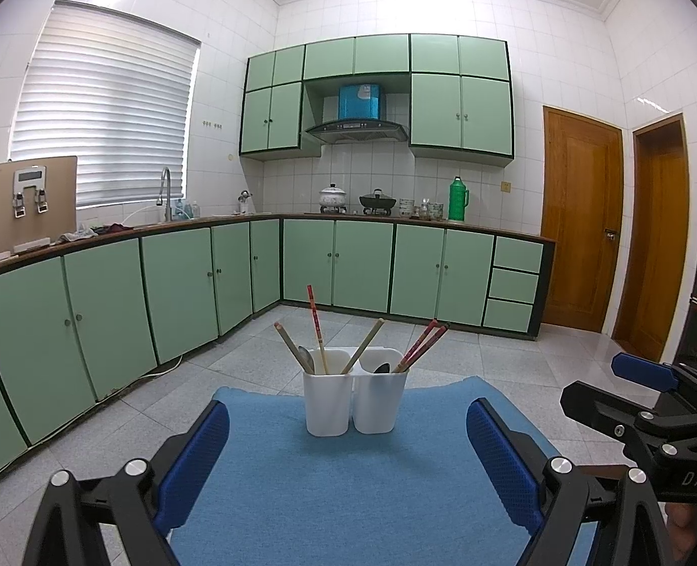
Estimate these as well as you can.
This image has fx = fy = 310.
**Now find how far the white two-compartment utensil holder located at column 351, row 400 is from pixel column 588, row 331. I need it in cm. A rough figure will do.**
301 centimetres

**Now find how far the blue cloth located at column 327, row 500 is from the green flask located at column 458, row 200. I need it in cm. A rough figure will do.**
212 centimetres

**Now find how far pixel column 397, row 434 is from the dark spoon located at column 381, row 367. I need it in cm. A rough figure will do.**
13 centimetres

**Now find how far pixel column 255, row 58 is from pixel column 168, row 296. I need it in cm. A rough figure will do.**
246 centimetres

